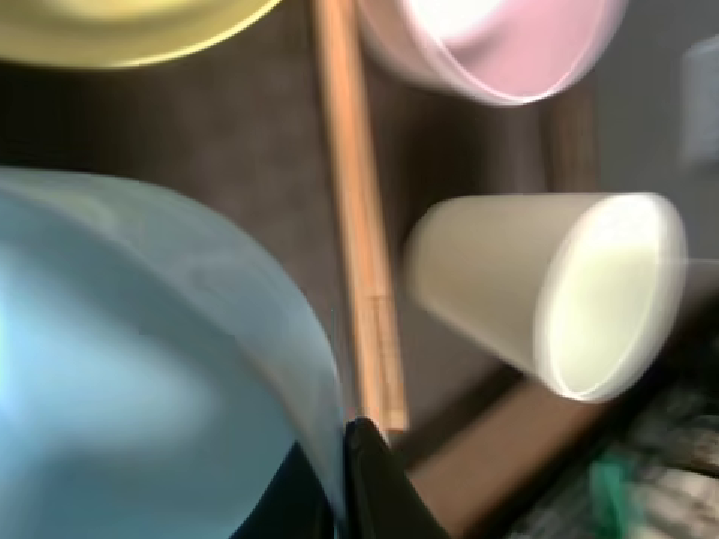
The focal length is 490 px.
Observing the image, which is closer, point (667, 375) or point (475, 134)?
point (475, 134)

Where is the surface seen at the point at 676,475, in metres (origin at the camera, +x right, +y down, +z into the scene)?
(0.248, 0.162, 0.391)

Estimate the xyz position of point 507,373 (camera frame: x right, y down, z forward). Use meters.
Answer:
(0.088, 0.062, 0.296)

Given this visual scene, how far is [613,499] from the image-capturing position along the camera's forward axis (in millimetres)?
372

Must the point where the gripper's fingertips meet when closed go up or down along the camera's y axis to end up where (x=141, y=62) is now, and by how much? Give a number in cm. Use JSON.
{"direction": "up", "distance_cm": 9.4}

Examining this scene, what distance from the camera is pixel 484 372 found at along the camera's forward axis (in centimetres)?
28.3

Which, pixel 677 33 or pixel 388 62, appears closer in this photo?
pixel 388 62

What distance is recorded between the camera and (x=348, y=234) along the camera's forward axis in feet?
0.689

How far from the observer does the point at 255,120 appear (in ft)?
0.585

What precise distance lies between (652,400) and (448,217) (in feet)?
0.893

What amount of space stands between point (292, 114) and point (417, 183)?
0.069 m

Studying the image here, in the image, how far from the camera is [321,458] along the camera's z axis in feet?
0.228

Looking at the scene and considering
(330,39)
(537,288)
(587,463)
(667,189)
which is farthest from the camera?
(587,463)

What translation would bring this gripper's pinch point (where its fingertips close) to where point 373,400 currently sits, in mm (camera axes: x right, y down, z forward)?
(12, 30, 143)

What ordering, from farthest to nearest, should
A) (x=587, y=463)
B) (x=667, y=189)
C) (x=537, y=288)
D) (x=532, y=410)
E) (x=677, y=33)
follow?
(x=587, y=463), (x=532, y=410), (x=667, y=189), (x=677, y=33), (x=537, y=288)

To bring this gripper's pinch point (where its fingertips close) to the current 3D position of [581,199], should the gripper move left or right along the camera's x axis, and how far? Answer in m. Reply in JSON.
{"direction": "right", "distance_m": 0.084}

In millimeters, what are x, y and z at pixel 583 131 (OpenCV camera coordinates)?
(128, -79, 284)

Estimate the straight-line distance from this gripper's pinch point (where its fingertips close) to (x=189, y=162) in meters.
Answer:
0.115

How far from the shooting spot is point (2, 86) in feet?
0.437

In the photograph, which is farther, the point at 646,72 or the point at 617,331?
the point at 646,72

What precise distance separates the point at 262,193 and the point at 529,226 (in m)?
0.099

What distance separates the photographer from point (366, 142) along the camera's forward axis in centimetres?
20.7

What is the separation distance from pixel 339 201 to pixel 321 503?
0.154 meters

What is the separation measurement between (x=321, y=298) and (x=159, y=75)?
0.348 ft

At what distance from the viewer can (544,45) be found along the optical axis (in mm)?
198

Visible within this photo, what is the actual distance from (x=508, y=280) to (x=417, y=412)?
112mm

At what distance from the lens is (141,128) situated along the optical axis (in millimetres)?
157
